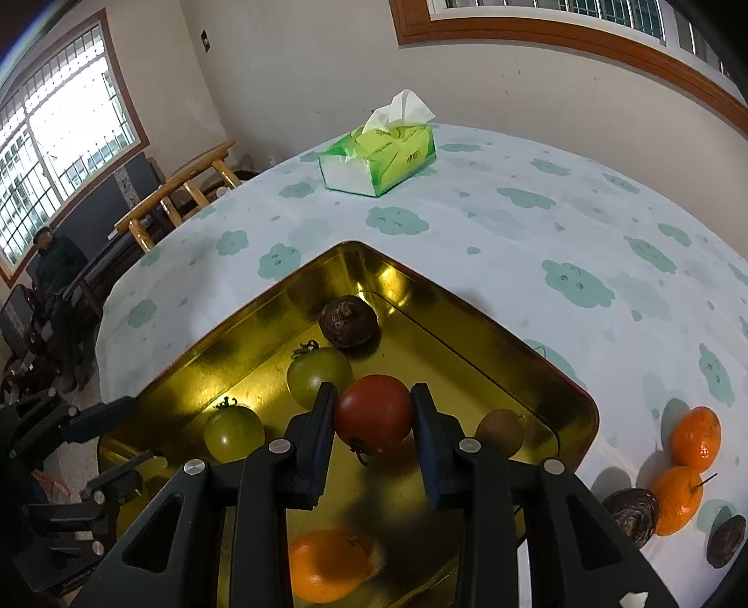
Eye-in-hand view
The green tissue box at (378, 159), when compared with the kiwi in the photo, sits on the left.
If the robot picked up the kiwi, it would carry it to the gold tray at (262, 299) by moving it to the left in the frame.
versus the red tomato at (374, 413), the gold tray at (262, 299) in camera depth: farther
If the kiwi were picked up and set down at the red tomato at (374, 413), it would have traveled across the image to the left.
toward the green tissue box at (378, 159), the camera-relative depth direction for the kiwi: farther
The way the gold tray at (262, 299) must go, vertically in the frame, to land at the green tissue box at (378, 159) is up.
